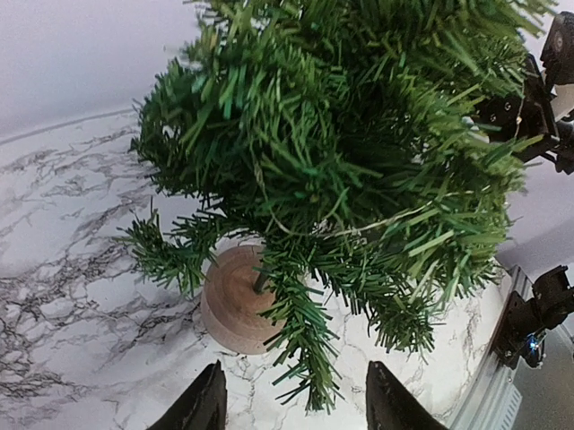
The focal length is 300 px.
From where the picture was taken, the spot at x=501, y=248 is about 63 cm away.
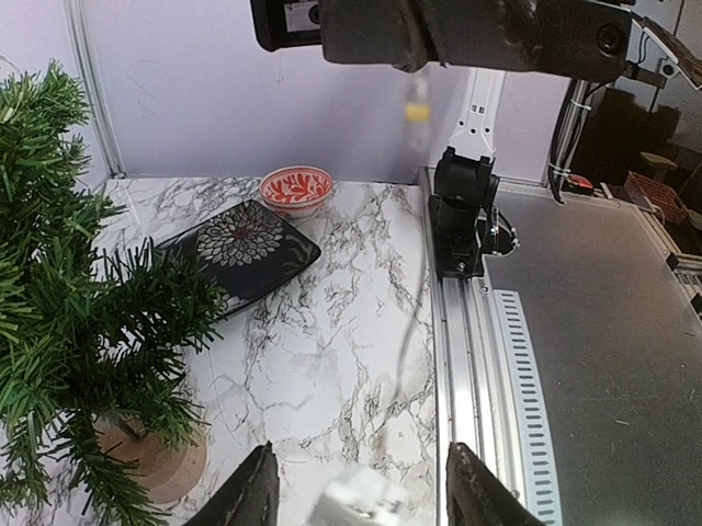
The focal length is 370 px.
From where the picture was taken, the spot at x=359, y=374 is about 39 cm away.
